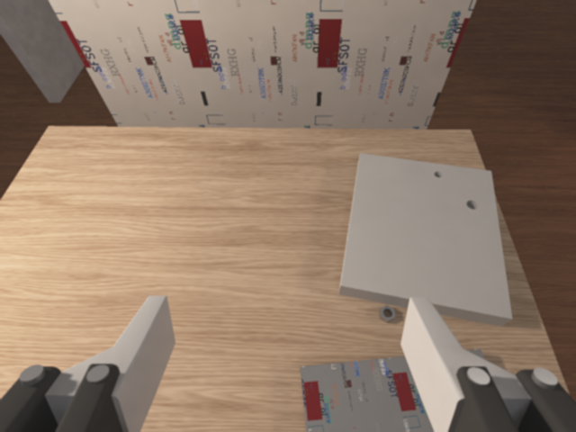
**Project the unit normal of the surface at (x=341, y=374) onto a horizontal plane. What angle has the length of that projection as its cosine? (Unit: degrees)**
About 90 degrees.

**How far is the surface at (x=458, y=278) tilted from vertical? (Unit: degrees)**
About 90 degrees.

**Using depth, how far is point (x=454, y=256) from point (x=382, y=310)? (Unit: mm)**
About 109 millimeters.

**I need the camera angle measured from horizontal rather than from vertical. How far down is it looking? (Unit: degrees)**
About 55 degrees.

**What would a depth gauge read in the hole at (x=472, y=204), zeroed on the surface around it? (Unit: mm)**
About 10 millimeters.

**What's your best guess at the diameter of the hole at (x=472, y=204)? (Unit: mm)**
About 15 millimeters.

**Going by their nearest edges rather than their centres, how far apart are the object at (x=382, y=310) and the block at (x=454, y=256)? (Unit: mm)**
About 5 millimeters.

